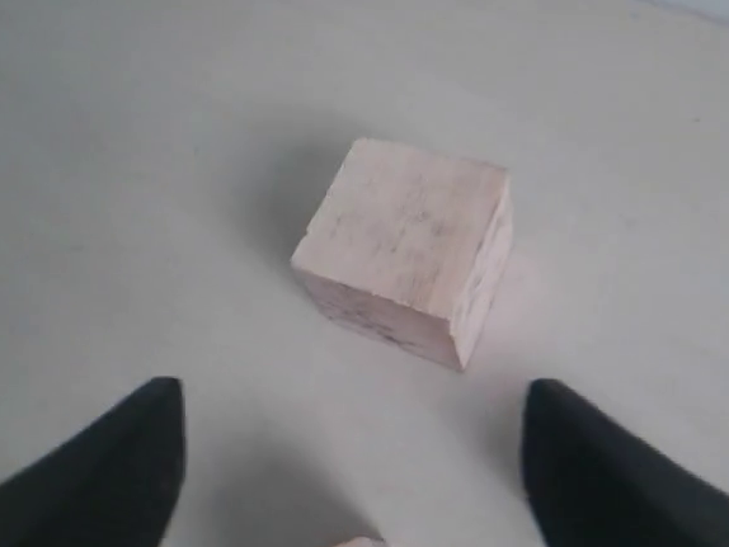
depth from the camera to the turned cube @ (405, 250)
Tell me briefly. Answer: Roughly 10.3 in from the viewpoint.
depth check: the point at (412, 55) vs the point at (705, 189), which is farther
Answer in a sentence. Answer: That would be the point at (412, 55).
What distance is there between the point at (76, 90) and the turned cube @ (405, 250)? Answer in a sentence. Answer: They're about 13.5 in apart.
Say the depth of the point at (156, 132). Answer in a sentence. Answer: I'd estimate 17.2 in.
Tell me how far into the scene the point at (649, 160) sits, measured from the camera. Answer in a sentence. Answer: I'd say 13.6 in.
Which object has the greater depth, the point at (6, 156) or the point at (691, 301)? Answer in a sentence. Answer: The point at (6, 156) is the more distant one.
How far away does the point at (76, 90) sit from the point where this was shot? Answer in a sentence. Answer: The depth is 18.6 in.
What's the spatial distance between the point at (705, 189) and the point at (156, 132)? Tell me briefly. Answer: About 13.6 in.
